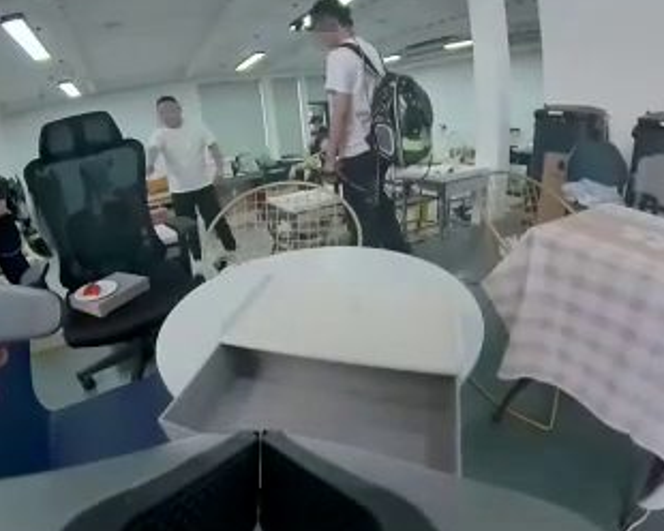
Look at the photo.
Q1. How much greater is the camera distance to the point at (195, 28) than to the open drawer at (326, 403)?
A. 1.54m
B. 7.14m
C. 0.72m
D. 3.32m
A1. D. 3.32m

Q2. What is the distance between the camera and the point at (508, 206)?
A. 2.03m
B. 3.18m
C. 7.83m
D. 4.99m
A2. B. 3.18m

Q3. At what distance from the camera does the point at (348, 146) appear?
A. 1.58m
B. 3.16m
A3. A. 1.58m

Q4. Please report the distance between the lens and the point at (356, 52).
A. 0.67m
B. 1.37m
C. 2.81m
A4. B. 1.37m

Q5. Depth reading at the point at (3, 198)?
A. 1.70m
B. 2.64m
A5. A. 1.70m

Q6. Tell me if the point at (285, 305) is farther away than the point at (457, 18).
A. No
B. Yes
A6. A. No

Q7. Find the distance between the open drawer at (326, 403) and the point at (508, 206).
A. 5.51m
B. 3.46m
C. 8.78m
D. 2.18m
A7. B. 3.46m

